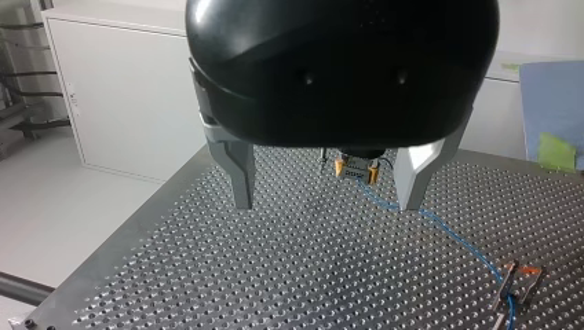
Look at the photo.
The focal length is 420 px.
3D distance between the spot at pixel 72,228 and the clip at pixel 518,285: 166.9 centimeters
distance to the spot at pixel 75,175 minus distance to the clip at pixel 518,285: 143.5 centimeters
measured distance the spot at pixel 2,107 to the spot at pixel 150,131: 105.6 centimeters
farther from lens, the spot at pixel 193,305 or the spot at pixel 2,107: the spot at pixel 2,107
direct distance the spot at pixel 354,173–the spot at pixel 193,305: 29.7 centimeters
